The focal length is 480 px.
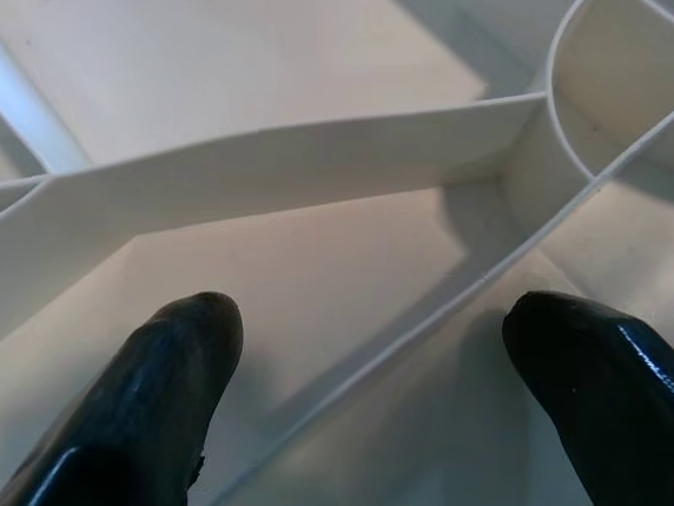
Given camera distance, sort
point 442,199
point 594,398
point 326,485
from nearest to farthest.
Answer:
1. point 594,398
2. point 326,485
3. point 442,199

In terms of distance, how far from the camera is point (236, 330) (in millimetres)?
93

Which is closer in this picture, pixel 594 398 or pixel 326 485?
pixel 594 398

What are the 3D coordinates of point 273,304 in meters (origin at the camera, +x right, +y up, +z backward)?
(-0.014, -0.012, -0.111)

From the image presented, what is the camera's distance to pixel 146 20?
5.54 inches

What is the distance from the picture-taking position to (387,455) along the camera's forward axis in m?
0.097

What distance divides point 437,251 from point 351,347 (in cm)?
3.1

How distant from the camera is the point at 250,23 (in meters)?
0.142

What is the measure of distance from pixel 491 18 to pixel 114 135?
11.2 centimetres

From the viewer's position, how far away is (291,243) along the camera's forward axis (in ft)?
0.381

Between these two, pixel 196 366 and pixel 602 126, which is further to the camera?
pixel 602 126

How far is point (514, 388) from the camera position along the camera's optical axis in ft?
0.340

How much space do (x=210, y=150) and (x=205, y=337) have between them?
39mm

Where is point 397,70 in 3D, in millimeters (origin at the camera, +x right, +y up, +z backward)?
(18, 53, -138)

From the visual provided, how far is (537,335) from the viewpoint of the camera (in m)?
0.088

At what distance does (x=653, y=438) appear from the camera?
63mm

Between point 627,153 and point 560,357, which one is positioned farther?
point 627,153

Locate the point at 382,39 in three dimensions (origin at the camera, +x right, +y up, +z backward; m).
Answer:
(0.014, 0.064, -0.142)

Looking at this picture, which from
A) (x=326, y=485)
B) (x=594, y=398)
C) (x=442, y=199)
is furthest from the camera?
(x=442, y=199)

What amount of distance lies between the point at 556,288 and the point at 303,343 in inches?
2.34

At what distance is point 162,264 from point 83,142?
0.140 ft

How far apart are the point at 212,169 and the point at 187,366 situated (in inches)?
1.71

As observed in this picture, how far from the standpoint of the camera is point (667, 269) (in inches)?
4.44
